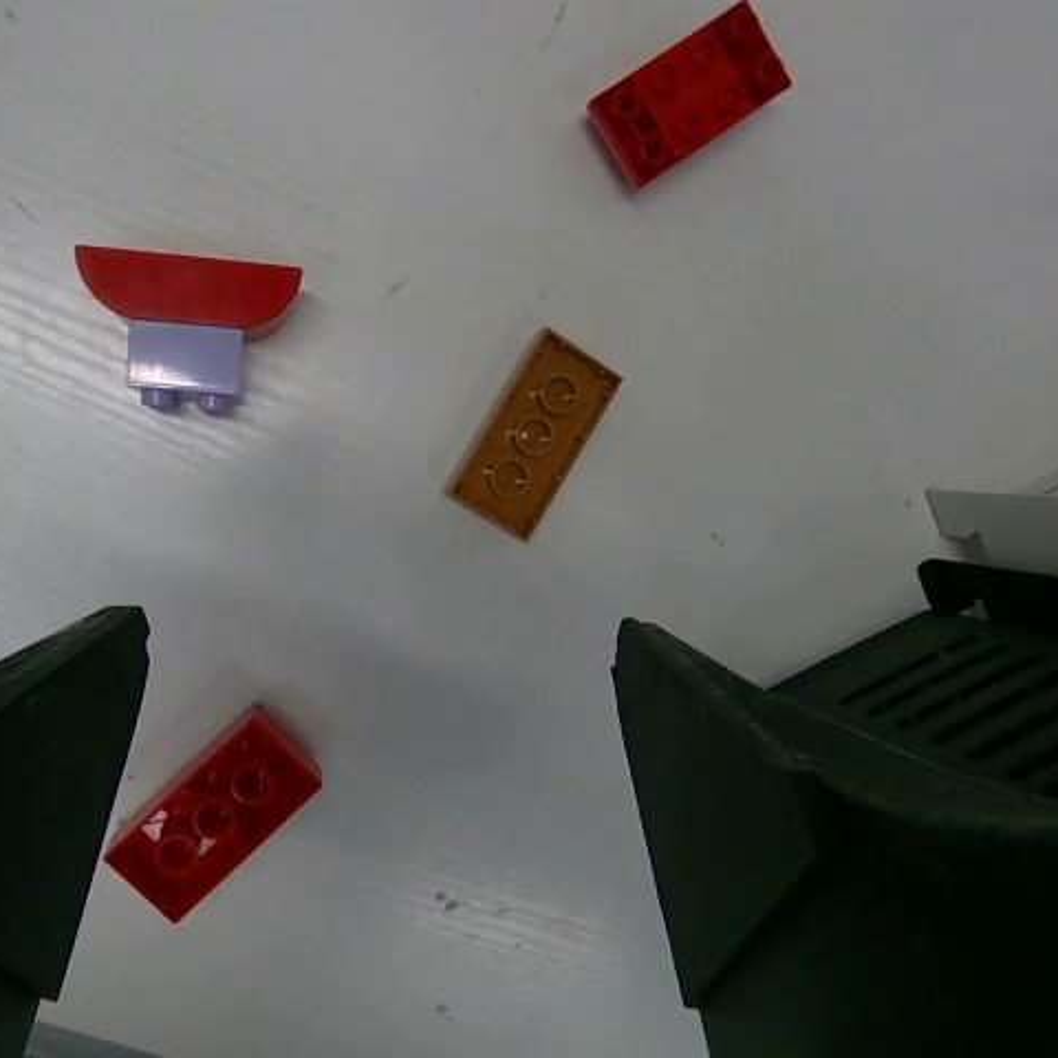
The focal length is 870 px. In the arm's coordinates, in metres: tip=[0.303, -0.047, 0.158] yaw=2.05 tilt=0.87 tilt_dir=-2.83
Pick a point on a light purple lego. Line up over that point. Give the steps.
Light purple lego: pixel (173, 358)
Spot straight below the gripper: (309, 574)
Error right in the picture ≈ -0.042 m
Error up in the picture ≈ 0.063 m
Picture right, in the arm's axes = (cos(yaw), sin(yaw)) = (cos(2.05), sin(2.05)) = (-0.461, 0.887)
Picture up, in the arm's axes = (-sin(yaw), cos(yaw)) = (-0.887, -0.461)
Move = error right × picture right + error up × picture up = -0.042 × (-0.461, 0.887) + 0.063 × (-0.887, -0.461) = (-0.037, -0.066) m
New position = tip + move = (0.303, -0.047) + (-0.037, -0.066) = (0.266, -0.113) m
Distance to move = √((-0.037)² + (-0.066)²) = 0.076 m
Lined up already (within 0.02 m)? 0.076 ≥ 0.02, so no
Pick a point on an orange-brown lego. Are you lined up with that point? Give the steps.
Orange-brown lego: pixel (558, 395)
Spot straight below the gripper: (309, 574)
Error right in the picture ≈ 0.082 m
Error up in the picture ≈ 0.060 m
Picture right, in the arm's axes = (cos(yaw), sin(yaw)) = (cos(2.05), sin(2.05)) = (-0.461, 0.887)
Picture up, in the arm's axes = (-sin(yaw), cos(yaw)) = (-0.887, -0.461)
Move = error right × picture right + error up × picture up = 0.082 × (-0.461, 0.887) + 0.060 × (-0.887, -0.461) = (-0.091, 0.045) m
New position = tip + move = (0.303, -0.047) + (-0.091, 0.045) = (0.212, -0.002) m
Distance to move = √((-0.091)² + 0.045²) = 0.102 m
Lined up (within 0.02 m)? 0.102 ≥ 0.02, so no
